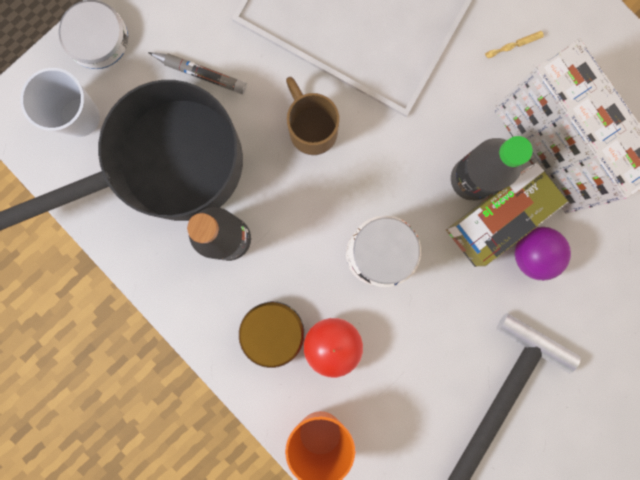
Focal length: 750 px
[request] Looking at this photo, is the bottle at (x=490, y=167) farther from the camera than the hammer at (x=512, y=388)?
Options: Yes | No
[reply] No
[request] What's the depth to the box at (x=506, y=216)?
Options: 44.6 cm | 195.7 cm | 409.9 cm | 93.5 cm
[reply] 93.5 cm
[request] Does the surface at (x=501, y=405) sit beyond the 200 cm mark from the camera?
Options: No | Yes
[reply] No
[request] From the camera's point of view, is the surface at (x=401, y=442) more than 210 cm away?
Options: No | Yes
[reply] No
[request] The box at (x=506, y=216) to the hammer at (x=512, y=388), how far?
Options: 10.5 cm | 22.5 cm | 48.2 cm | 4.9 cm
[reply] 22.5 cm
[request] Estimate the distance between the camera and the surface at (x=507, y=81).
Options: 101.5 cm | 184.0 cm | 333.4 cm
[reply] 101.5 cm
